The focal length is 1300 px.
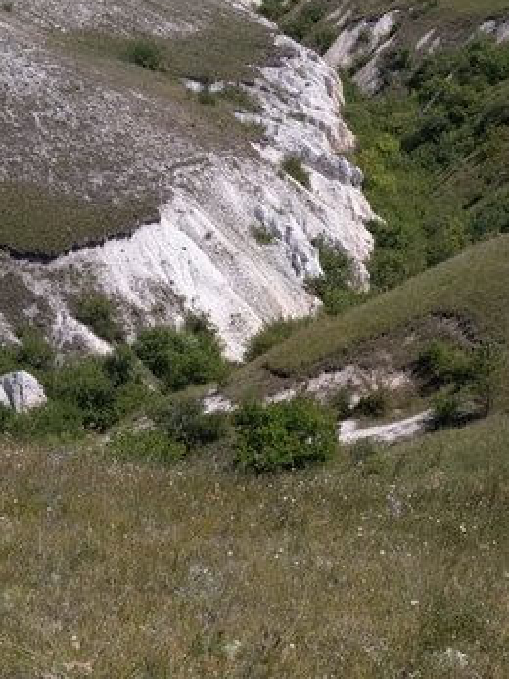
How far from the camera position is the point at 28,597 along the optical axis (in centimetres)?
834

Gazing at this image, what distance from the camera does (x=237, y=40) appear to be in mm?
76335

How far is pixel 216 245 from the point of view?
49.5 meters

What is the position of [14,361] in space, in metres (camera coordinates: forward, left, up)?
(40.48, 7.48, -0.67)

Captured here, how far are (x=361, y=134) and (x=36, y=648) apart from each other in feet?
222

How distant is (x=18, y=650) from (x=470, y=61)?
7393 cm

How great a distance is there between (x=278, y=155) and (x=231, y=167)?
599 cm

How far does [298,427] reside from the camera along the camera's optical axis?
1133 inches

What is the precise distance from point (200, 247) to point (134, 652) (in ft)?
137

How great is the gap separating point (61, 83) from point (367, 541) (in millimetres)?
48279

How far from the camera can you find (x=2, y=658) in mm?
7058

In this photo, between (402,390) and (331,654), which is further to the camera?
(402,390)

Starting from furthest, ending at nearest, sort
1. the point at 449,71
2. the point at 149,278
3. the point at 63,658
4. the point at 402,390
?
1. the point at 449,71
2. the point at 149,278
3. the point at 402,390
4. the point at 63,658

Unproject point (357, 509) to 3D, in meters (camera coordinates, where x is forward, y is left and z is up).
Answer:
(12.45, -0.95, -1.57)

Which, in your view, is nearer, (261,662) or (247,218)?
(261,662)

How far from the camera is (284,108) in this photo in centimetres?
6662

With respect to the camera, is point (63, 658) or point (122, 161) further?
point (122, 161)

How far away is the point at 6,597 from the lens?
8.28 metres

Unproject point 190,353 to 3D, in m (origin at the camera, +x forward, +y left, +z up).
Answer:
(42.89, 2.10, -0.43)

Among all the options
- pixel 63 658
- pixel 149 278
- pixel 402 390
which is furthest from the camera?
pixel 149 278

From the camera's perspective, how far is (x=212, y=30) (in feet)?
255

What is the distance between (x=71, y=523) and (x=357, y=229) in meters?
48.0

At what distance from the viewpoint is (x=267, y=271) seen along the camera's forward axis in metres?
50.6
